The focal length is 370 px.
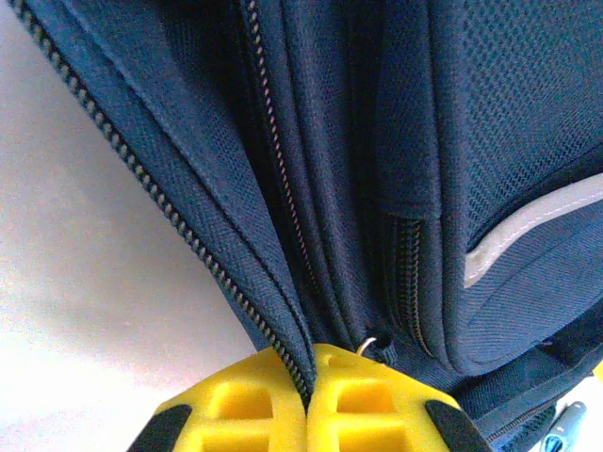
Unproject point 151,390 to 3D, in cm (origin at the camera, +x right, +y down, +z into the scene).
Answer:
(-4.6, 5.0, 11.2)

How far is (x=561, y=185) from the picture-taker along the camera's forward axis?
3.74 inches

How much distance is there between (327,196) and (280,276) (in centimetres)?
2.1

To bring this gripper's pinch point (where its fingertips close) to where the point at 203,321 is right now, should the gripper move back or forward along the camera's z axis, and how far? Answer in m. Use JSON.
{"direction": "forward", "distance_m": 0.026}

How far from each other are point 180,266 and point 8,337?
0.142 ft

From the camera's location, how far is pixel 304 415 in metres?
0.061

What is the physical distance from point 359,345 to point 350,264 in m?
0.027

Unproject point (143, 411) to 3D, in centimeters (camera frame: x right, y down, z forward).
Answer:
(-4.8, 5.6, 11.1)

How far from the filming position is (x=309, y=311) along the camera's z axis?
0.095 metres

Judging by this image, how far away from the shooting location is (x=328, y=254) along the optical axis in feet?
0.273

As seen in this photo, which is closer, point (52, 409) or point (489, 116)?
point (489, 116)

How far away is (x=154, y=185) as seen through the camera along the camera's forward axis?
1.96 inches

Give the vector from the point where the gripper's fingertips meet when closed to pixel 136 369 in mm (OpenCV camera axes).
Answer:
(-50, 7, 14)

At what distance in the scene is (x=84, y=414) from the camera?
0.327ft

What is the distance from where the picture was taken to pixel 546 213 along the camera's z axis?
91 millimetres

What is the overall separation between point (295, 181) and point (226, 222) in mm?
22

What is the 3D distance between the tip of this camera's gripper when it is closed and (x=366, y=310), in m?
0.020

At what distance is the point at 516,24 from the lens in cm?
6.5

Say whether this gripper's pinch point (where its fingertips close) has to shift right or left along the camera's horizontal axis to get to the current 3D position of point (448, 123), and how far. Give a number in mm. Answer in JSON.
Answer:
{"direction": "right", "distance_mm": 25}

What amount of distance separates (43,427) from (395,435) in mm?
90

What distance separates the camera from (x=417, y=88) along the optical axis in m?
0.065

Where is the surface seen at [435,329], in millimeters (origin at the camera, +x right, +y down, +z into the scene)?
(34, 26, 93)

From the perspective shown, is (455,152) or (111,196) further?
(111,196)

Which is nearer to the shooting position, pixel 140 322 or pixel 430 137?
pixel 430 137

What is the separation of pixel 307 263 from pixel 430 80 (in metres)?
0.046
